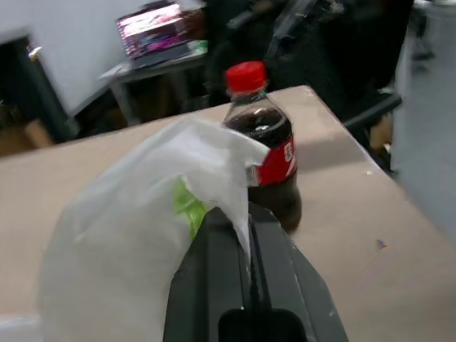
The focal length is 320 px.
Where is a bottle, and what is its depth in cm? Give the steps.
Pixel: (254, 116)
Endpoints: (238, 64), (293, 230)
Apparent size = sqrt((293 - 238)**2 + (230 - 64)**2) = 175 px
Actual size ~ 15.6 cm
Depth = focal length * actual size / apparent size = 320 * 15.6 / 175 = 28.5 cm
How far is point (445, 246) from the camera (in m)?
0.246
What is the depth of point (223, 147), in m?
0.090
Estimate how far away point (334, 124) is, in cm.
44.9
